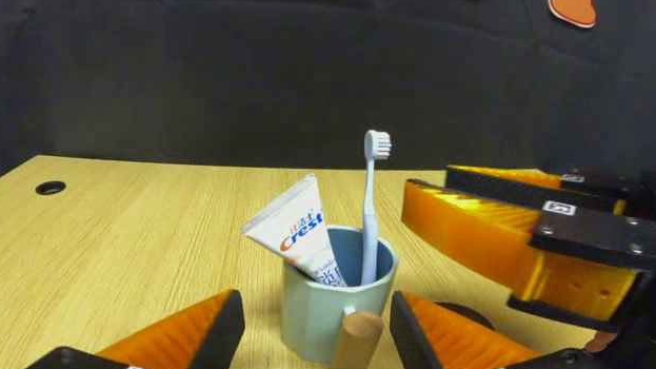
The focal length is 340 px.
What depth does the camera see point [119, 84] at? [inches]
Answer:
19.9 inches.
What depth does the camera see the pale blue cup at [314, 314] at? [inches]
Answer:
8.3 inches.
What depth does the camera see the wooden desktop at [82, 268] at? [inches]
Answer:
11.9 inches.
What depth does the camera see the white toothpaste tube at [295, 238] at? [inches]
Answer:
7.0 inches.
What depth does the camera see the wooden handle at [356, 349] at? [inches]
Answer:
6.9 inches.
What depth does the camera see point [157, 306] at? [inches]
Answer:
11.1 inches.
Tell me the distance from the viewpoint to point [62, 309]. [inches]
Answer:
9.3 inches.
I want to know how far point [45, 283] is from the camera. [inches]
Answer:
10.3 inches.
